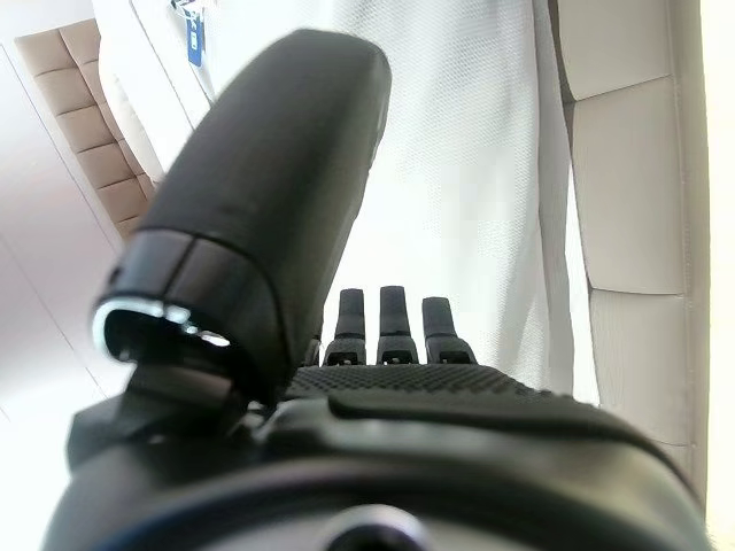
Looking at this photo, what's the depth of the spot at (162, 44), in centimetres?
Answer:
80.0 cm
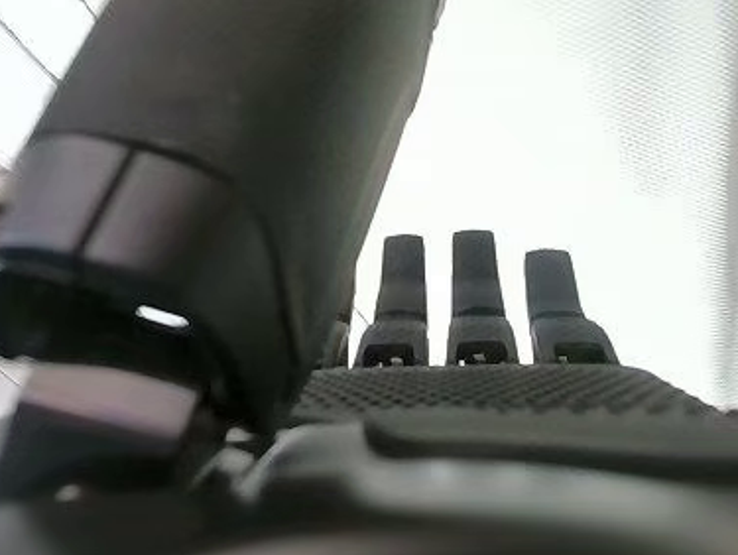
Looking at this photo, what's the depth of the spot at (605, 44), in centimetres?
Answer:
30.4 cm
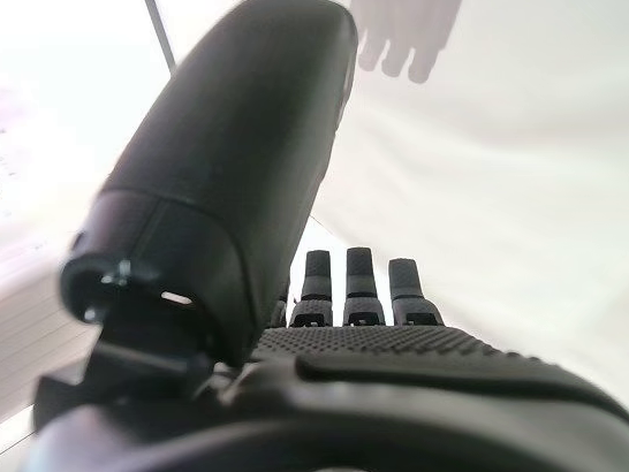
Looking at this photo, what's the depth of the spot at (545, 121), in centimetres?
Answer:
26.5 cm
